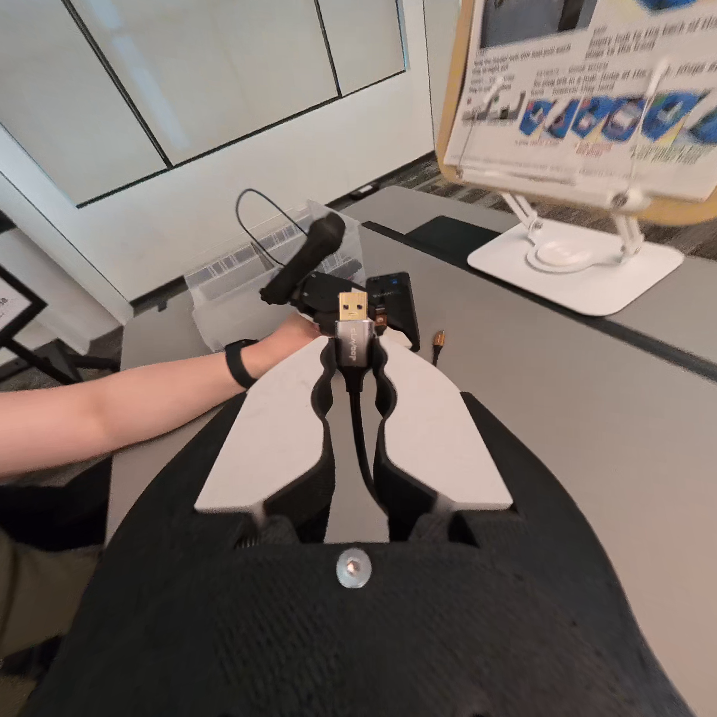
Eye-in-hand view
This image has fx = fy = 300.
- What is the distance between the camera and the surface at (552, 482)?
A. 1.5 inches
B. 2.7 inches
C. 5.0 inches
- B
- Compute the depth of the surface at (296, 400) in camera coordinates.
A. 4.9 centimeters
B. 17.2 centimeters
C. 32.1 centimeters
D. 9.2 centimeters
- D
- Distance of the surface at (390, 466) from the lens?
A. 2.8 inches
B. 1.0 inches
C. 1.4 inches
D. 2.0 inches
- A
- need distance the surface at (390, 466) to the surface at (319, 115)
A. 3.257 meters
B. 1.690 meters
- A
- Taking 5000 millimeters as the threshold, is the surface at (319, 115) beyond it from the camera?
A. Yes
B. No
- B
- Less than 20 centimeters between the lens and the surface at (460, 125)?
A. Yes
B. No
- B
